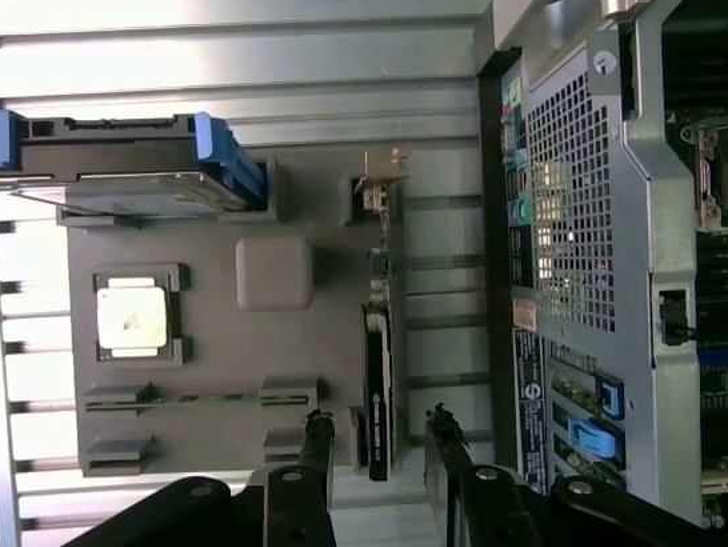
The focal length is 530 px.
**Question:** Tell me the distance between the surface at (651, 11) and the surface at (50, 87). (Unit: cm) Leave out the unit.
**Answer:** 34.7

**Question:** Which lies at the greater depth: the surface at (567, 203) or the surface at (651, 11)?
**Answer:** surface at (567, 203)

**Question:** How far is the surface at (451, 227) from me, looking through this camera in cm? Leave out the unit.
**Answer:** 35.1

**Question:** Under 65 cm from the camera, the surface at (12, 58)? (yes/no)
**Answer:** Yes

